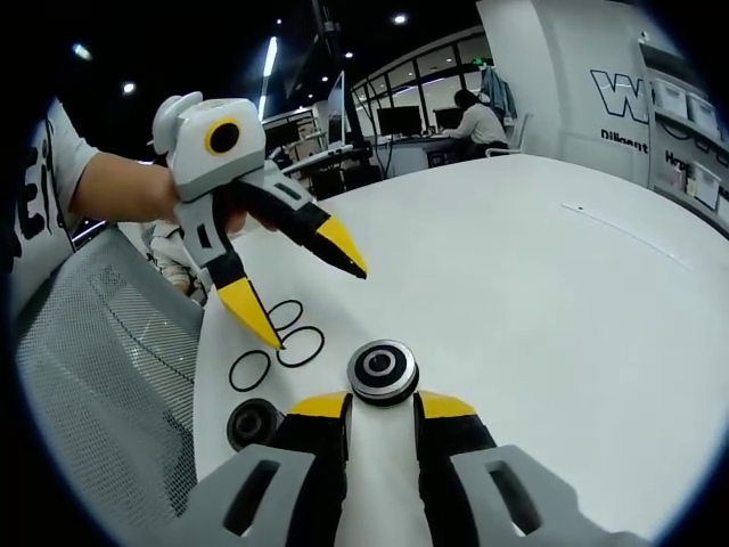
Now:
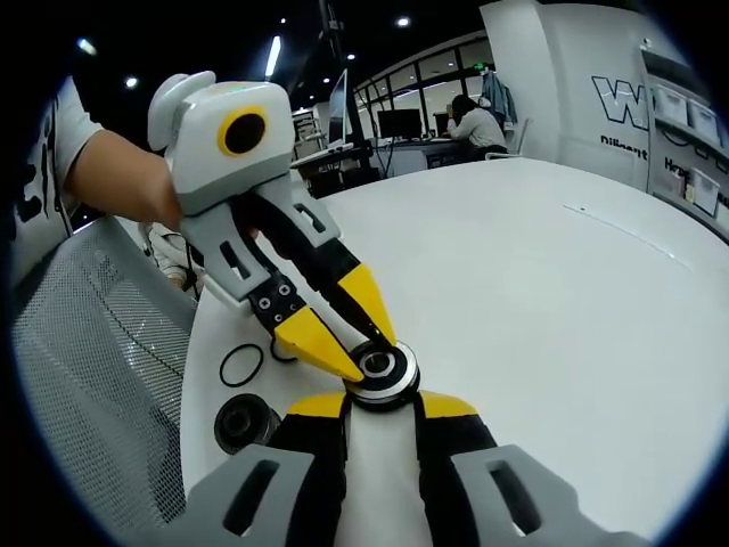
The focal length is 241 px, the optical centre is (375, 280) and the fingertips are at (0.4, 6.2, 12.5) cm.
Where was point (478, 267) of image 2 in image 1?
[475, 270]
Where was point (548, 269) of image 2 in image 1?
[543, 271]
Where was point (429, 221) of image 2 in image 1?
[428, 223]
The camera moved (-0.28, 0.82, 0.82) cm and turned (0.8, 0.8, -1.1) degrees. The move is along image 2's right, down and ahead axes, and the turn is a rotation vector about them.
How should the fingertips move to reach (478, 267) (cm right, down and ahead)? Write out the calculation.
Match in image 1: (475, 270)
Lens distortion: small
Corrected for the turn = (475, 270) rotated by (-0.8, -0.8, 1.1) degrees = (471, 275)
Parallax in y = 275 - 267 = 8 px, too small to triangulate
Depth by eye ~ 21.3 cm
Right of the camera ~ 9.8 cm
Down from the camera ~ -1.2 cm
From the fingertips = (right, down, depth) - fingertips = (9.8, -1.2, 21.3) - (0.4, 6.2, 12.5) = (9.4, -7.4, 8.8) cm
Between the fingers? no
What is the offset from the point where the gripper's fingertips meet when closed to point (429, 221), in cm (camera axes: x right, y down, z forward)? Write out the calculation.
Match in image 1: (428, 223)
Lens distortion: small
Corrected for the turn = (428, 223) rotated by (-0.8, -0.8, 1.1) degrees = (425, 228)
Parallax in y = 228 - 221 = 7 px, too small to triangulate
Depth by eye ~ 32.5 cm
Right of the camera ~ 7.7 cm
Down from the camera ~ -8.2 cm
From the fingertips = (right, down, depth) - fingertips = (7.7, -8.2, 32.5) - (0.4, 6.2, 12.5) = (7.3, -14.4, 20.0) cm
Between the fingers? no
